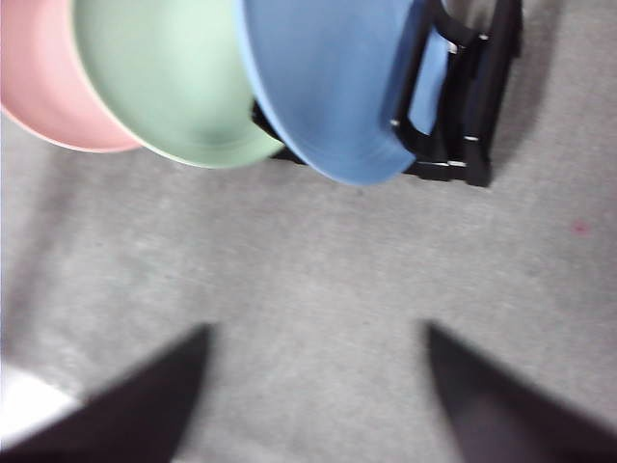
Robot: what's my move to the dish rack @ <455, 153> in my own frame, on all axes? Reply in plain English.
For the jaws to reach the dish rack @ <455, 153>, they need to travel 10.1cm to the right, 0.9cm up and 21.0cm forward.

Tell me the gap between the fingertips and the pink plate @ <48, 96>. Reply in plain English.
The pink plate @ <48, 96> sits 42.6cm from the gripper's fingertips.

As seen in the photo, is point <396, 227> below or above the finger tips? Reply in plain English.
In the photo, point <396, 227> is above the finger tips.

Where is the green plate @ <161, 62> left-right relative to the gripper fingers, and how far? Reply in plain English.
Relative to the jaws, the side-to-side position of the green plate @ <161, 62> is 12.3cm to the left.

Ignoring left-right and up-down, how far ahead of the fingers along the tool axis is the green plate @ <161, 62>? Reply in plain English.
The forward distance from the fingertips along the approach axis to the green plate @ <161, 62> is 26.7cm.

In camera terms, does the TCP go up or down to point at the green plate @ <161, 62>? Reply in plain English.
To be aimed dead at the green plate @ <161, 62>, I should move in my camera view up.

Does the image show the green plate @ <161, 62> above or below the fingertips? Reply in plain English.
The green plate @ <161, 62> appears above the fingertips in the image.

